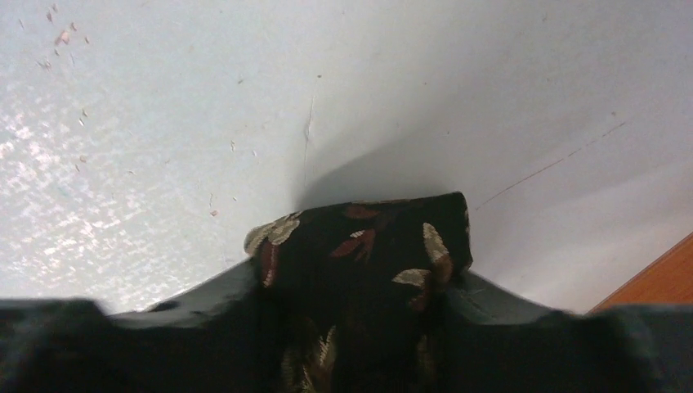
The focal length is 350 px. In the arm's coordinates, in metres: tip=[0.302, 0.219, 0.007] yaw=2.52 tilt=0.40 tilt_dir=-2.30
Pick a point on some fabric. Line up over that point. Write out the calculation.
Fabric: pixel (357, 261)
Going straight down, the gripper lands at: (347, 239)
Gap right in the image: about 0.001 m
Gap up in the image: about 0.023 m, after correcting for the viewing angle (in raw pixels, the point is below the landing spot)
Image right, in the arm's axes = (cos(yaw), sin(yaw)) = (cos(2.52), sin(2.52)) = (-0.813, 0.582)
Image up, in the arm's axes = (-sin(yaw), cos(yaw)) = (-0.582, -0.813)
Move = gap right * image right + gap up * image up = 0.001 * (-0.813, 0.582) + 0.023 * (-0.582, -0.813) = (-0.014, -0.018) m
New position = tip + move = (0.302, 0.219) + (-0.014, -0.018) = (0.288, 0.201) m
Length of the move = sqrt((-0.014)^2 + (-0.018)^2) = 0.023 m
Lined up before the move (within 0.02 m)? 0.023 >= 0.02, so no
